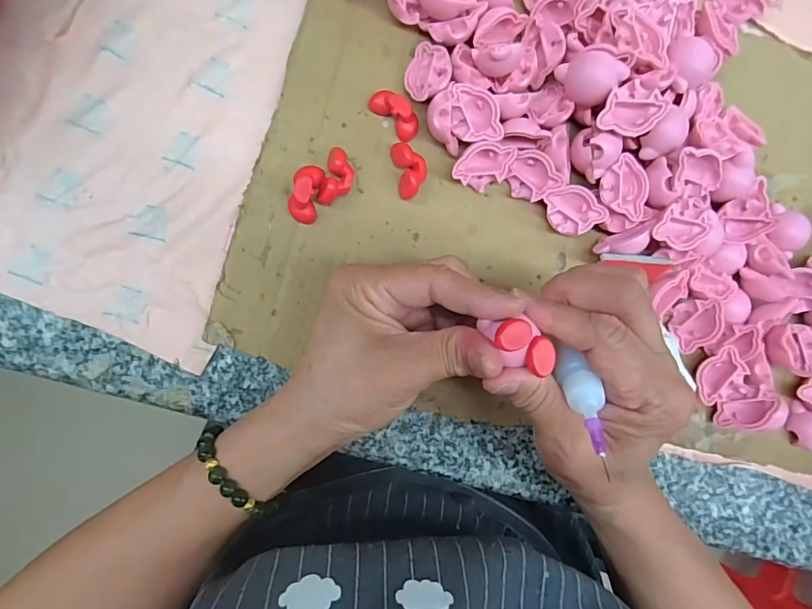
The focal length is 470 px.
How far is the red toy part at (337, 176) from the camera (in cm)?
26.4
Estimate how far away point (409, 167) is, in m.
0.26
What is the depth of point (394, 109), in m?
0.26
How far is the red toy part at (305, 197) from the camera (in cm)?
26.1
